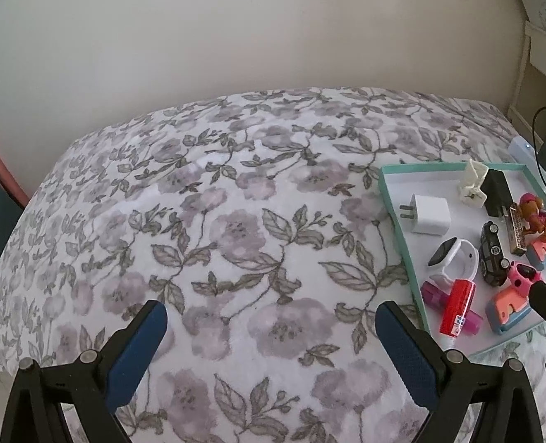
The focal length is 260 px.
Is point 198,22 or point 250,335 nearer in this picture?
point 250,335

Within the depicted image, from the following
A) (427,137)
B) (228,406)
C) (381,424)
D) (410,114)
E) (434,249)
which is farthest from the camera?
(410,114)

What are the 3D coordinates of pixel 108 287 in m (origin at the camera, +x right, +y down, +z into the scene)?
(-0.212, 0.083, 0.271)

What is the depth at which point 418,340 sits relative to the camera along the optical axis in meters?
0.07

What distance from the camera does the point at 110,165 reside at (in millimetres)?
456

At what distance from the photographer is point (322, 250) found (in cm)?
26.2

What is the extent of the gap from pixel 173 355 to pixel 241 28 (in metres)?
0.60

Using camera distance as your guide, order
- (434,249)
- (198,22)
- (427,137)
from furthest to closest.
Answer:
(198,22)
(427,137)
(434,249)

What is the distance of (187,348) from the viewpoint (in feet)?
0.71

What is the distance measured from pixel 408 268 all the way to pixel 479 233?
0.402ft

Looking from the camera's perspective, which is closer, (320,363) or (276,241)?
(320,363)

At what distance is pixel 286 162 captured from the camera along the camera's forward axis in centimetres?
35.3

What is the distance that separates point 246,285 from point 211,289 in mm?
38

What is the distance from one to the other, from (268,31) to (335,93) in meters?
0.20

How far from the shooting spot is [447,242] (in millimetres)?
212

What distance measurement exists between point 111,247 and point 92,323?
0.11 meters

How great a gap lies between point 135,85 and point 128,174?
0.33 metres

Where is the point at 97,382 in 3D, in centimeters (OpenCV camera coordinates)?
(-5.3, 4.8, 5.1)

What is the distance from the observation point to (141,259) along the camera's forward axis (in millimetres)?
291

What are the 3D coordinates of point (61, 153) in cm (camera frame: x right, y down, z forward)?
(-84.8, -28.6, 72.9)

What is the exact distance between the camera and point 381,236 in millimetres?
259

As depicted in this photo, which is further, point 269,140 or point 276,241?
point 269,140

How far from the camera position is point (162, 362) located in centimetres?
20.8
